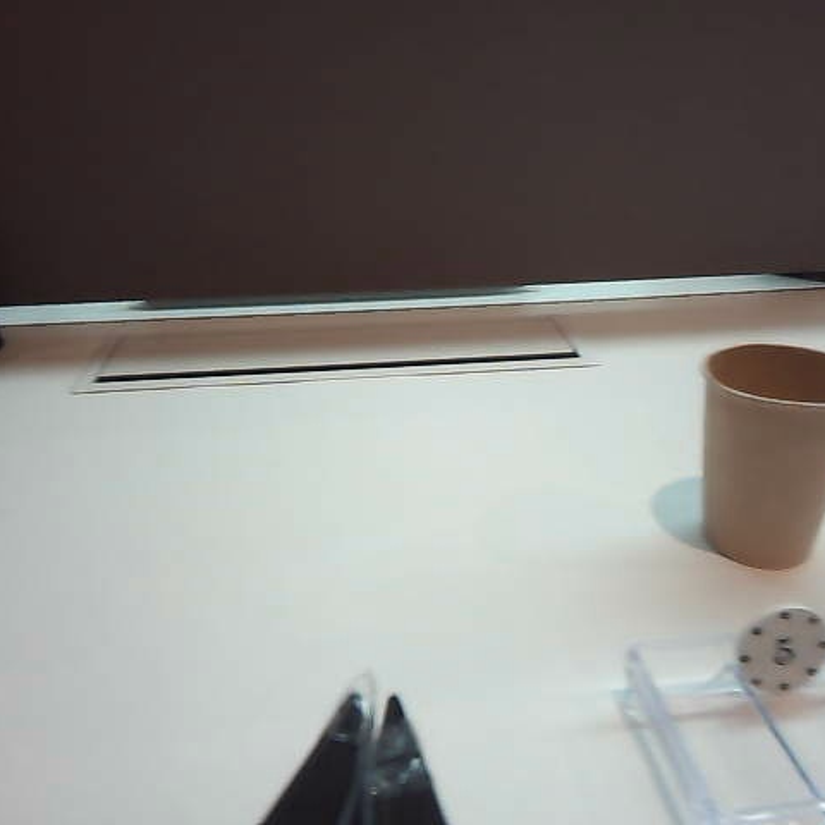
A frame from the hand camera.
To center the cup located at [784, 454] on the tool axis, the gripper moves 15.2 cm right and 9.9 cm down.
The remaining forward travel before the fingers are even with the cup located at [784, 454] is 22.3 cm.
